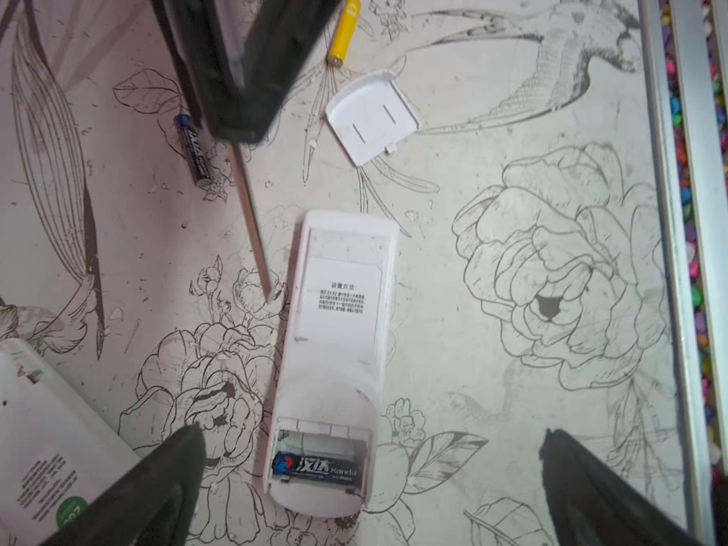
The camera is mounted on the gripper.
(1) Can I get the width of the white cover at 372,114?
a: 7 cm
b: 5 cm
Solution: b: 5 cm
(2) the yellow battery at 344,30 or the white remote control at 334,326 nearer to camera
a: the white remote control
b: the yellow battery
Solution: a: the white remote control
